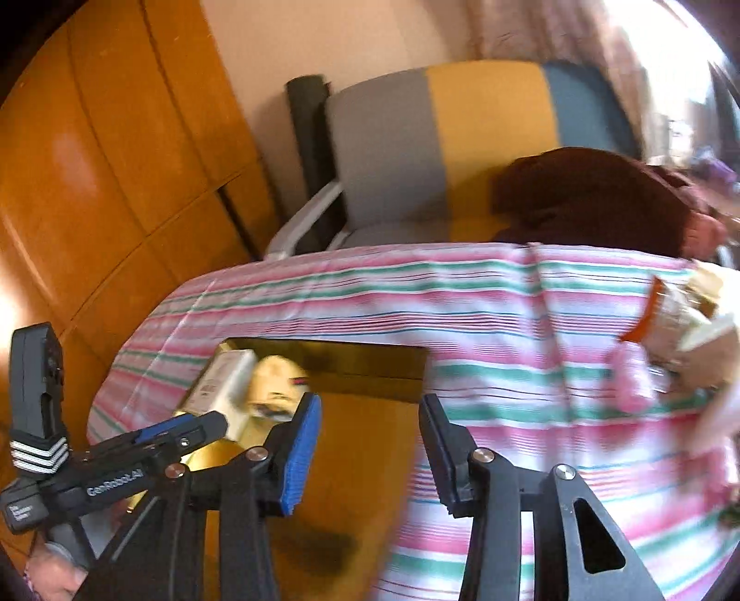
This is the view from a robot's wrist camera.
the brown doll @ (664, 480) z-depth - not in the image
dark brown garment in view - true
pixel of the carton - (224, 386)
